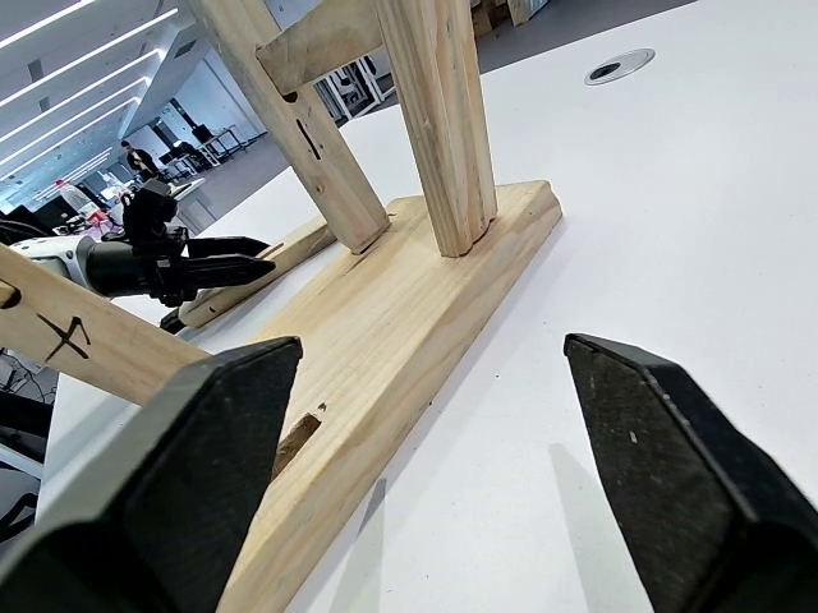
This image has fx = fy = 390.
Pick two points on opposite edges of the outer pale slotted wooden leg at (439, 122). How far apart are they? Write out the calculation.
True size: about 3.4 cm
Edges: (407, 130), (482, 112)
Size in the image = sqrt((482 - 407)^2 + (130 - 112)^2) = 77 px
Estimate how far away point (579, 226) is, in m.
0.212
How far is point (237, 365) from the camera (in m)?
0.074
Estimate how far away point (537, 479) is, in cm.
13.1
